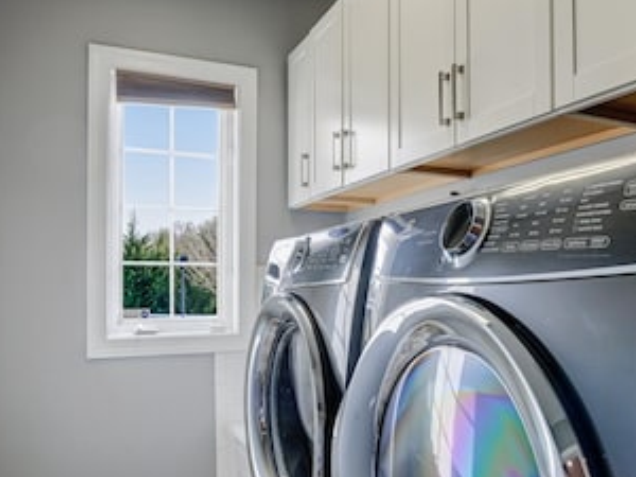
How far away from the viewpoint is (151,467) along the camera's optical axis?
2.79m

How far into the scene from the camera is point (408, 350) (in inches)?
32.6

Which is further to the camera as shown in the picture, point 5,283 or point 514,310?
point 5,283

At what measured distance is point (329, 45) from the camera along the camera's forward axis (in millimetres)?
2654

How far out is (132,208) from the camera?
9.69 feet

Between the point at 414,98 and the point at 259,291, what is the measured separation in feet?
4.44

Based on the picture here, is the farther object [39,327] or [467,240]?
[39,327]

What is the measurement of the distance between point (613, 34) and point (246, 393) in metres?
1.18

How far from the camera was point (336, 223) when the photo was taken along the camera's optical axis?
3129 millimetres

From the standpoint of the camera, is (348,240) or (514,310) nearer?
(514,310)

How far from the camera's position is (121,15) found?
292 cm

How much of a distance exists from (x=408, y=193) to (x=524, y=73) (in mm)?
1181

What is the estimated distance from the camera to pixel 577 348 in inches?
22.5

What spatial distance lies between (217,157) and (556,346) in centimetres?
264

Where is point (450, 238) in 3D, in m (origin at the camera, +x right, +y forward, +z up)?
(0.18, 0.81, 0.00)

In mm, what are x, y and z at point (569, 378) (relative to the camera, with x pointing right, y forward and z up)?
(244, 570, -136)

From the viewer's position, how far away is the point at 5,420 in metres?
2.62

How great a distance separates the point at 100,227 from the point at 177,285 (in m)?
0.42

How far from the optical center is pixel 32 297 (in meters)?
2.72

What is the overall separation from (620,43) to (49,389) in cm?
249

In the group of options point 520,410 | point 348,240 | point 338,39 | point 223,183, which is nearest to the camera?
point 520,410

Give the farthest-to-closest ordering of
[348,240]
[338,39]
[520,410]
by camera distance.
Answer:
1. [338,39]
2. [348,240]
3. [520,410]

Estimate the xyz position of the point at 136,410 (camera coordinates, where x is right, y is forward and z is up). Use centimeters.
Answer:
(-80, 280, -77)
